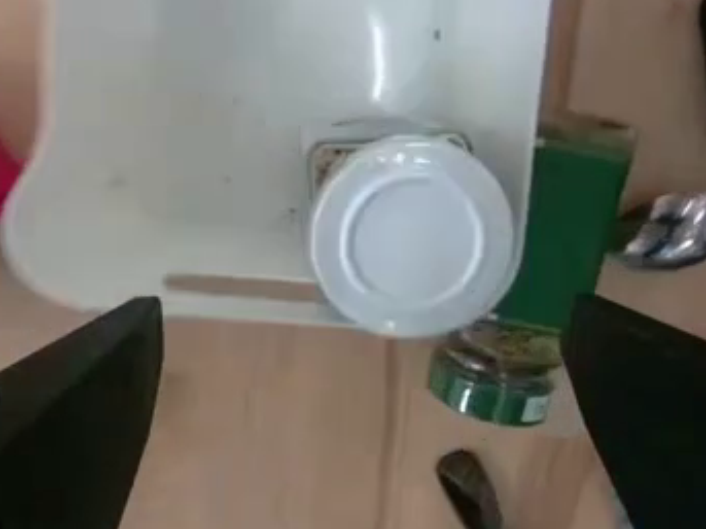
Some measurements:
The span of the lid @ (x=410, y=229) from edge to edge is 0.044 meters.
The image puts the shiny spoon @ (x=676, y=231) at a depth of 0.246 meters.
